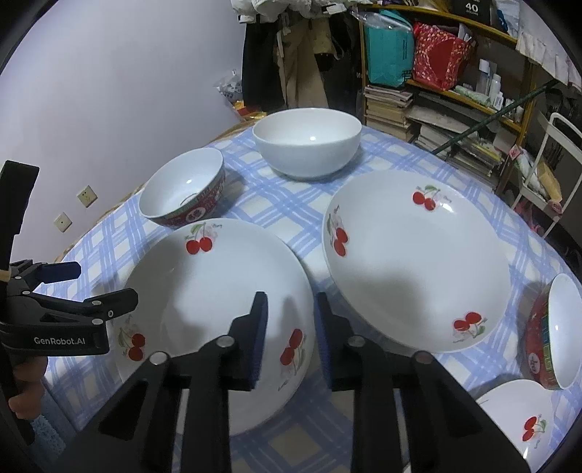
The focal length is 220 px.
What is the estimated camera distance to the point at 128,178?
88.1 cm

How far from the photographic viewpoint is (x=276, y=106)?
89.7cm

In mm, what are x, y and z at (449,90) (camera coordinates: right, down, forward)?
(576, -542, 516)

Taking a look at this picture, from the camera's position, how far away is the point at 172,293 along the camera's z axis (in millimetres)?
193

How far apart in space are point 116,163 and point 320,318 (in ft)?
3.864

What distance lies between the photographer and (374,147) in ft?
0.971

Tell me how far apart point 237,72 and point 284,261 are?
112.2 centimetres

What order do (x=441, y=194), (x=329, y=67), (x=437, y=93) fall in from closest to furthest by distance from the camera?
(x=441, y=194) < (x=437, y=93) < (x=329, y=67)

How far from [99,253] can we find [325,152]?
0.340 m

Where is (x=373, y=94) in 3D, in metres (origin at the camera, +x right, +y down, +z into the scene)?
(0.334, -0.594, 0.722)

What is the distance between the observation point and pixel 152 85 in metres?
0.695

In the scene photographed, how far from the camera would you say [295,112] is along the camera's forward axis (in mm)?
288

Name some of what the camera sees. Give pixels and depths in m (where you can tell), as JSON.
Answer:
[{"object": "white rack", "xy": [566, 143]}, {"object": "plain white bowl", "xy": [307, 142]}, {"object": "large white cherry plate", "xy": [218, 309], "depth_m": 0.180}, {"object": "red emblem", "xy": [196, 213], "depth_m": 0.209}, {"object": "red-patterned bowl", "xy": [553, 335]}]

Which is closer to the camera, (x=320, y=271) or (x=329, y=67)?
(x=320, y=271)

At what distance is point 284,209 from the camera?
235 mm

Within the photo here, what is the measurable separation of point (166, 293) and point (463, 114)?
1012 millimetres

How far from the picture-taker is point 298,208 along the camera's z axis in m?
0.234

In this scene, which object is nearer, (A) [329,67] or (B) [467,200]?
(B) [467,200]
